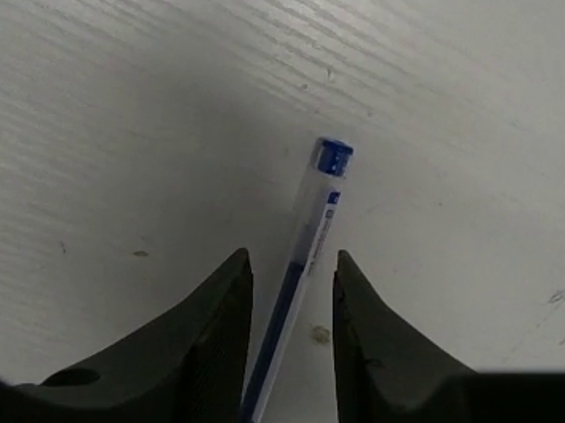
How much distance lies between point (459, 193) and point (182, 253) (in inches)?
3.07

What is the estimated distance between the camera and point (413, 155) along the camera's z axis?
0.550 feet

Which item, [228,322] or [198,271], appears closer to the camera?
[228,322]

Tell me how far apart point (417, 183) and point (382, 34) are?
0.136 ft

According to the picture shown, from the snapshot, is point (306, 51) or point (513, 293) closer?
point (306, 51)

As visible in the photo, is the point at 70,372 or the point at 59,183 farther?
the point at 59,183

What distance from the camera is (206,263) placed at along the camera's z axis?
0.554 ft

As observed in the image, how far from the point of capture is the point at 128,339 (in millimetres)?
95

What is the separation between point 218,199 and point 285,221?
0.019m

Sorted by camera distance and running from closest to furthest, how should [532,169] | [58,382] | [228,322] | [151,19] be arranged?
[58,382], [228,322], [151,19], [532,169]

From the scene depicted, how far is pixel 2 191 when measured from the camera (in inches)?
6.17

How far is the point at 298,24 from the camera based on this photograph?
154mm

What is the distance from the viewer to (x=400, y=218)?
0.566ft

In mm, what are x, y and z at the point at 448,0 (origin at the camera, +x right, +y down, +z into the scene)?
(43, -54, 157)

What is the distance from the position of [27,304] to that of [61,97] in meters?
0.055

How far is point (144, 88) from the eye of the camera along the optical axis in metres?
0.154

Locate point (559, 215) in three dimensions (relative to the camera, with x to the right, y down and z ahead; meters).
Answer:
(0.081, 0.001, 0.179)

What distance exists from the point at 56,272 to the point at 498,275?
12.3 centimetres

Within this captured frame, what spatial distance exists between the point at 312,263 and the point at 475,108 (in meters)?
0.061

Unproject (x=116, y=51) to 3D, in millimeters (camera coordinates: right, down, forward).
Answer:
(-40, -38, 151)

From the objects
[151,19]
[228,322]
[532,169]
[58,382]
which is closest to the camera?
[58,382]

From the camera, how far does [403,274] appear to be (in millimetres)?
177

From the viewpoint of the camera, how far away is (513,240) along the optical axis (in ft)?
0.587
